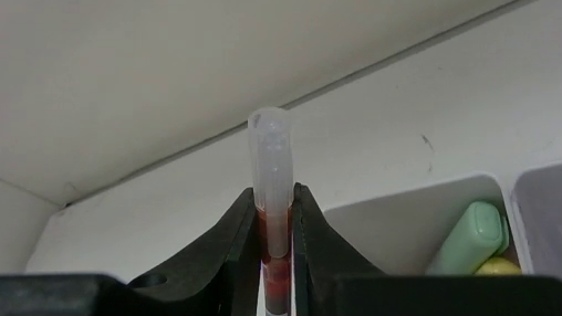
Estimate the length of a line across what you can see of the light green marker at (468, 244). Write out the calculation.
Actual span ≈ 2.0 cm
Opposite edges: (450, 232), (488, 258)
Span in the image = √((488 - 450)² + (258 - 232)²) = 46 px
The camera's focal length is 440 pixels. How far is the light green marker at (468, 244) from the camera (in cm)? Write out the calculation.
Distance from the camera = focal length · actual span / span in the image = 440 · 2.0 / 46 = 19.1 cm
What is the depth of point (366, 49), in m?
0.51
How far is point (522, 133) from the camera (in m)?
0.33
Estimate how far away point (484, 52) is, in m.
0.40
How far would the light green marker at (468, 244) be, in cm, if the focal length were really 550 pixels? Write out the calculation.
Distance from the camera = focal length · actual span / span in the image = 550 · 2.0 / 46 = 23.9 cm
